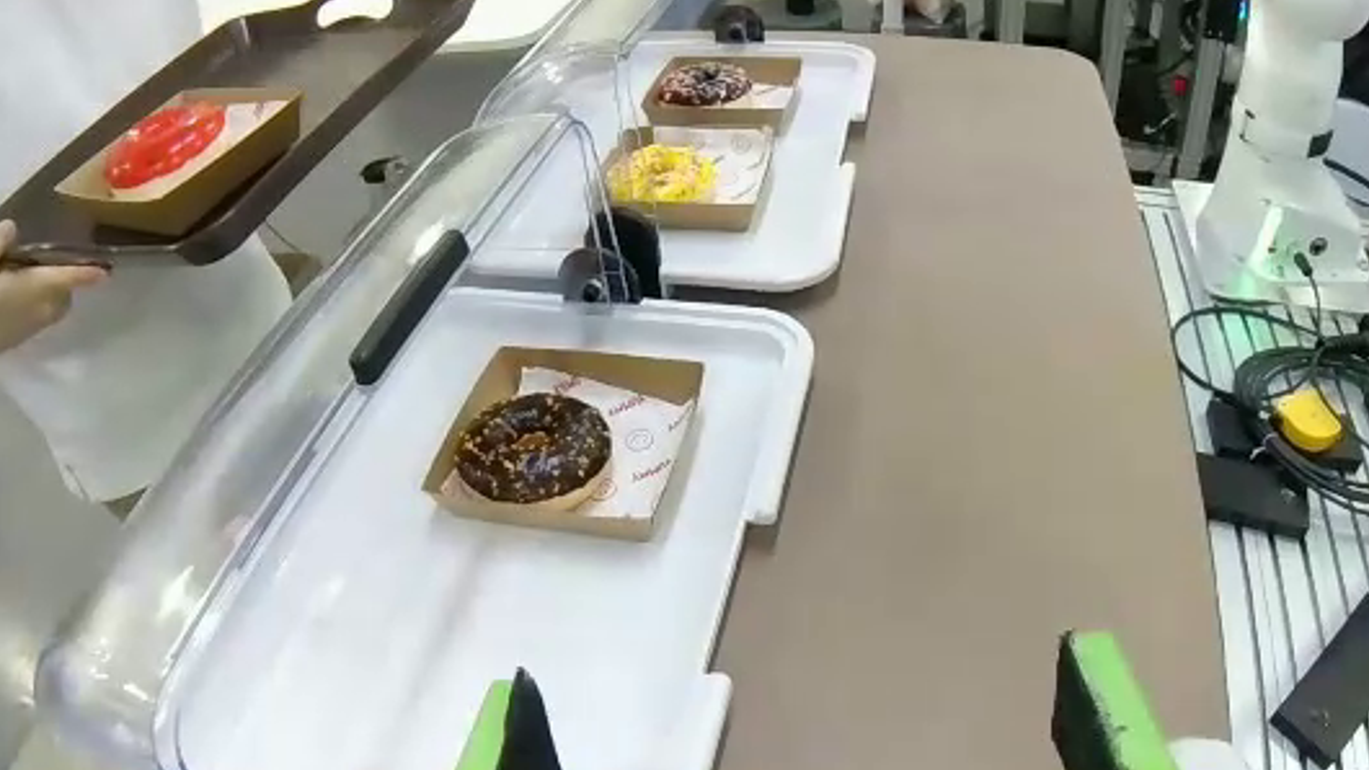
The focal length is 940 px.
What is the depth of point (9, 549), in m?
1.692
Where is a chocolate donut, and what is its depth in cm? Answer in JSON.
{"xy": [533, 448], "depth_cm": 53.9}
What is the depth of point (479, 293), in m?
0.664
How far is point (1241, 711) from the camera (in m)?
0.560
